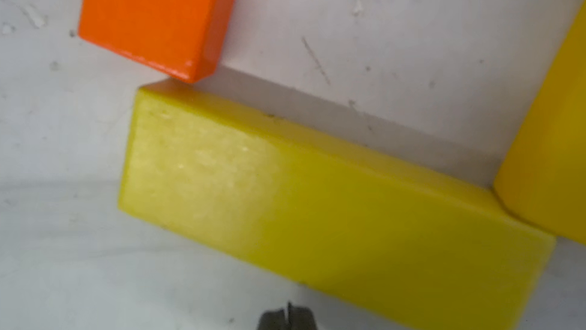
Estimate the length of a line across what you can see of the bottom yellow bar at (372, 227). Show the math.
True span ~ 8.9 cm
Opposite edges: (129, 130), (531, 291)
Span in the image = sqrt((531 - 129)**2 + (291 - 130)**2) = 433 px
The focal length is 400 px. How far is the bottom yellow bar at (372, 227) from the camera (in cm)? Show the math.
Distance from the camera = focal length * true span / span in the image = 400 * 8.9 / 433 = 8.2 cm
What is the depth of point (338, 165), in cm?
8.2
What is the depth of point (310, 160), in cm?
8.3
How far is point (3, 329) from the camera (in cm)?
13.2
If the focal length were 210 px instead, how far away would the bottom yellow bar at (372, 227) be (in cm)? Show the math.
Distance from the camera = focal length * true span / span in the image = 210 * 8.9 / 433 = 4.3 cm
